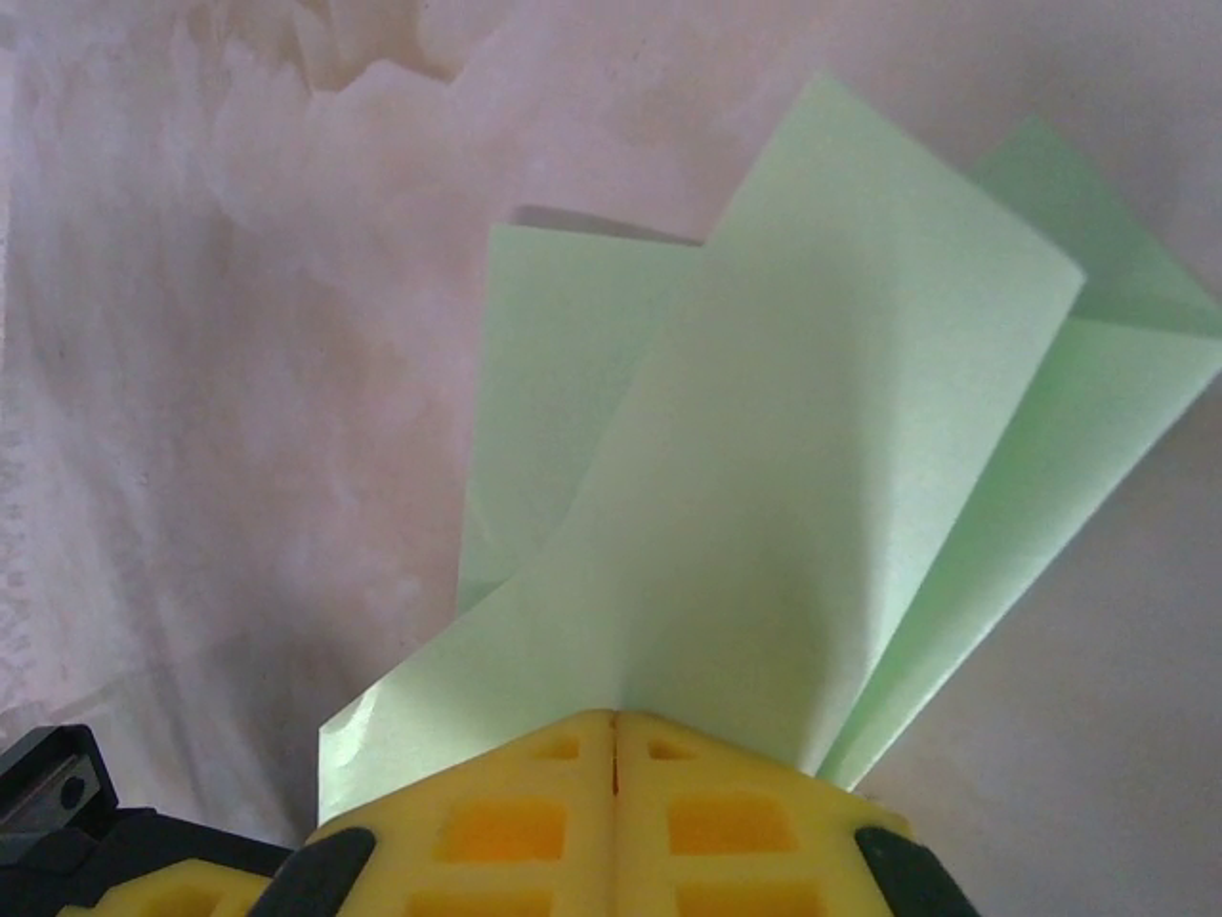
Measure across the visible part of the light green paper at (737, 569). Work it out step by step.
Physical size ~ 3.8 cm
Edge pixels: (594, 460), (869, 669)
Size in the image = sqrt((869 - 594)**2 + (669 - 460)**2) = 345 px
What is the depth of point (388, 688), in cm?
12.5
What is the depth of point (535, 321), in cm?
9.5
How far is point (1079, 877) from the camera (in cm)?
6.5
